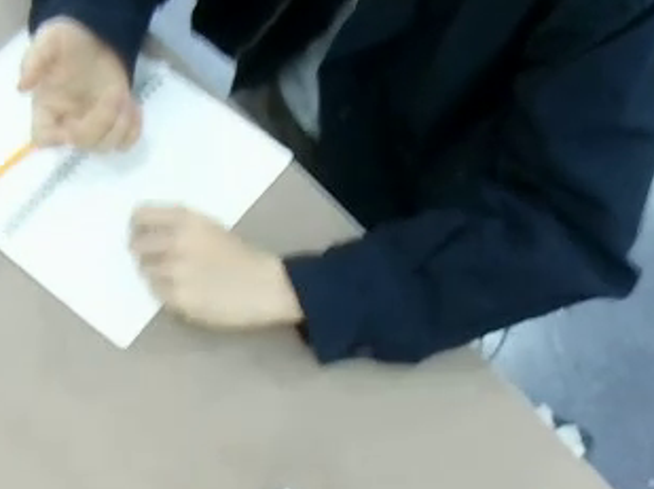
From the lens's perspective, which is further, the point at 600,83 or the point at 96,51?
the point at 96,51

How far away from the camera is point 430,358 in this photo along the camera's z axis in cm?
57.9

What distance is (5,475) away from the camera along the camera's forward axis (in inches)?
20.17

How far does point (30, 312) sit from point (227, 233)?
0.165 metres

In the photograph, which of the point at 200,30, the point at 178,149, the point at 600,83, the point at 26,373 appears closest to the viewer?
the point at 600,83

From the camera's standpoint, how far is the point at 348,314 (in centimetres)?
53.4

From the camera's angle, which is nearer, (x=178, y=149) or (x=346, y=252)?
(x=346, y=252)

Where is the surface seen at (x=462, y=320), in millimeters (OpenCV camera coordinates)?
(96, 53, 537)

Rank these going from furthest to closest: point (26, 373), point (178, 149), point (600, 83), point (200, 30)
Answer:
point (200, 30)
point (178, 149)
point (26, 373)
point (600, 83)

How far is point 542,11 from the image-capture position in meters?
0.526

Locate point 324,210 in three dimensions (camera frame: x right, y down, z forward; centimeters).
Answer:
(-0.2, -2.7, 61.8)

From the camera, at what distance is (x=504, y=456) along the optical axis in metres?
0.555

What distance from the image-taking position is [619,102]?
0.509 metres

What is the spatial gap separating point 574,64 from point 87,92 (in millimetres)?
348

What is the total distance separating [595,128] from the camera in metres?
0.515

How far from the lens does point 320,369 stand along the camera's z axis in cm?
56.7

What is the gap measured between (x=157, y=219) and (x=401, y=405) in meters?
0.225

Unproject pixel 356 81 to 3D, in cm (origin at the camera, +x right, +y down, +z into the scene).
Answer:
(2.6, -14.6, 67.9)

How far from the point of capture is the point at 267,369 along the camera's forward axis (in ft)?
1.847

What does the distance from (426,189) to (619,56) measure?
263mm

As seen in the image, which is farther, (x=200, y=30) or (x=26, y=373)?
(x=200, y=30)

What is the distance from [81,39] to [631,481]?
135.8 cm

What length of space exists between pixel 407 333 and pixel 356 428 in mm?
81
